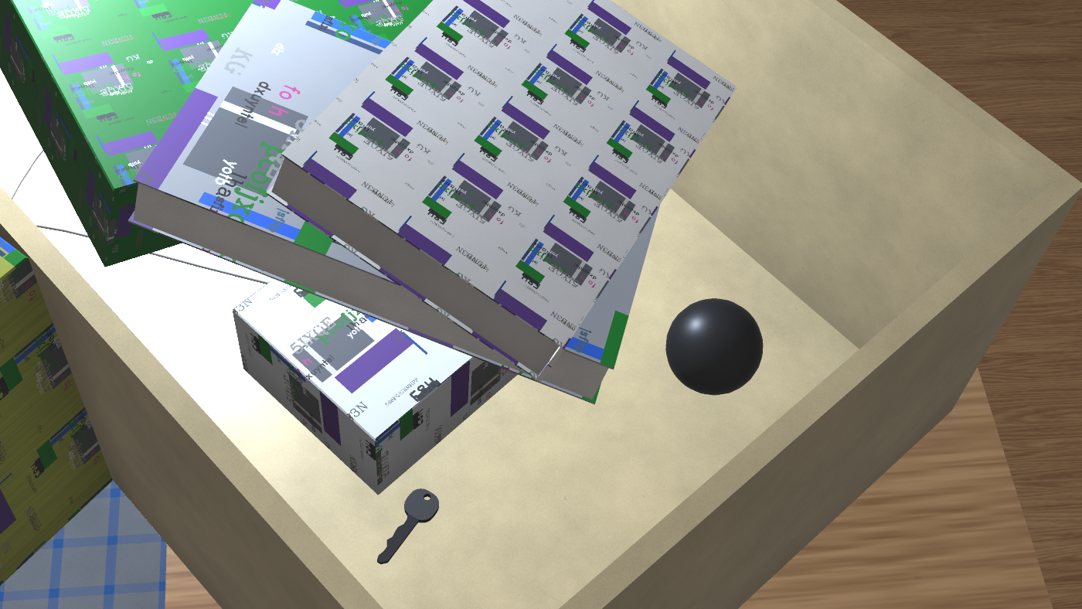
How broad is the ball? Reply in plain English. The width across the ball works out to 55 mm.
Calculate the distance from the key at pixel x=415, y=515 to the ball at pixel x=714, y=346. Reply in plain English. The Euclidean distance from the key at pixel x=415, y=515 to the ball at pixel x=714, y=346 measures 194 mm.
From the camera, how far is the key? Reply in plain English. The range from the camera to the key is 839 mm.
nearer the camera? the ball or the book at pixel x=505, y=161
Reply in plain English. Comparing the ball and the book at pixel x=505, y=161, the smaller distance from the camera belongs to the book.
